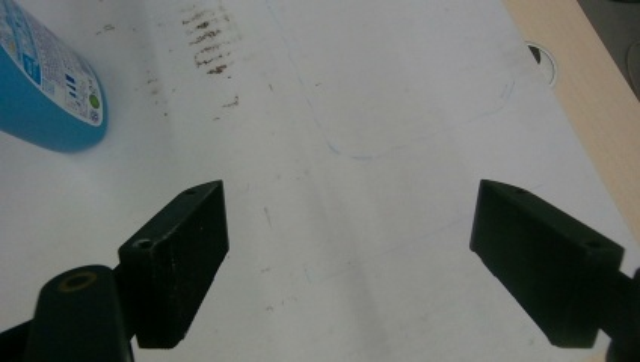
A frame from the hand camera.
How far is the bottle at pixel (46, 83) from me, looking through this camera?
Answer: Roughly 199 millimetres from the viewpoint.
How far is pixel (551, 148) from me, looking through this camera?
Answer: Roughly 271 millimetres from the viewpoint.
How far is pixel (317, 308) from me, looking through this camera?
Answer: Roughly 239 millimetres from the viewpoint.
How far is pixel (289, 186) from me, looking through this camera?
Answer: Roughly 257 millimetres from the viewpoint.
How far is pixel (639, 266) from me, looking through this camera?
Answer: Roughly 254 millimetres from the viewpoint.
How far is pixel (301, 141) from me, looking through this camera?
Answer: Roughly 265 millimetres from the viewpoint.
